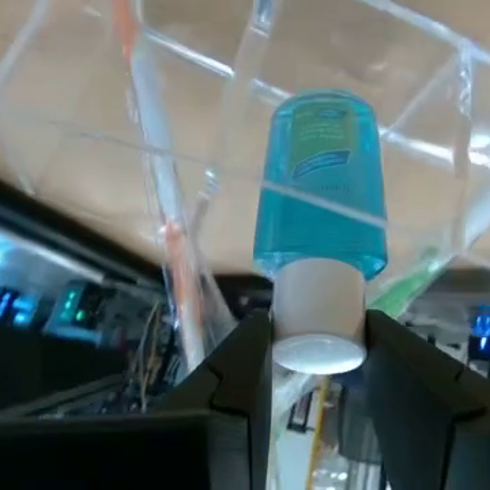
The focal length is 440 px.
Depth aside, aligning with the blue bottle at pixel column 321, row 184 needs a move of 0.001m to the right and 0.032m up.
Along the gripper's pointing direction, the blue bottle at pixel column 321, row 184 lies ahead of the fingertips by 0.016m.
